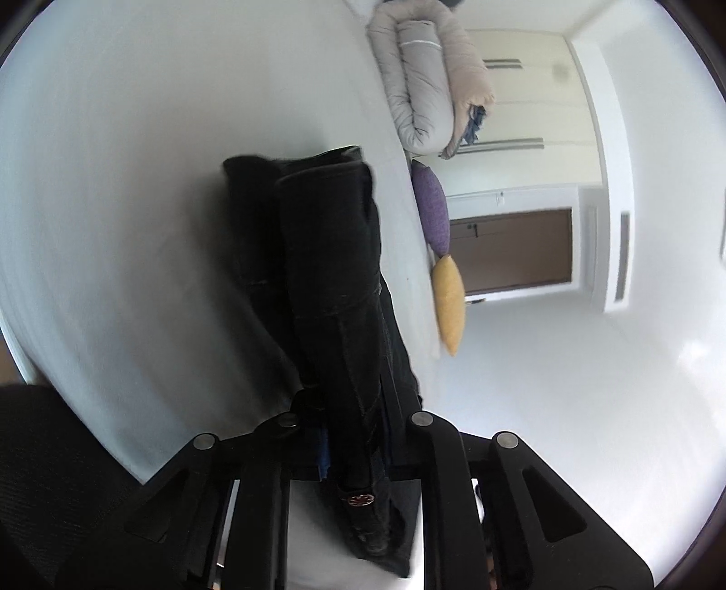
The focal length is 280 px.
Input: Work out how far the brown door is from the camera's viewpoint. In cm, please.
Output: 300.2
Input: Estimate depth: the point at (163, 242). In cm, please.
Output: 8.9
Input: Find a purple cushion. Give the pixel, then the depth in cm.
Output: (431, 204), 103.5 centimetres
